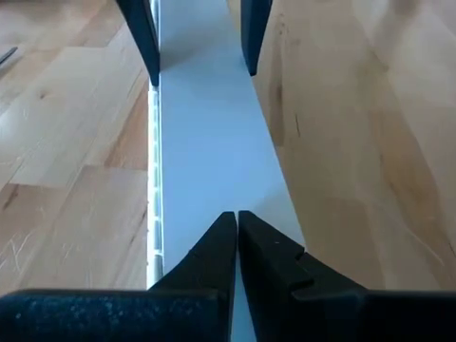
Aligning the fingers with the flat white cover located at x=203, y=123, as seen in the wrist camera, takes a vertical move of 29 mm up.
To line up with the flat white cover located at x=203, y=123, the gripper must shift left.
The gripper's remaining advance to be level with the flat white cover located at x=203, y=123 is 40 mm.
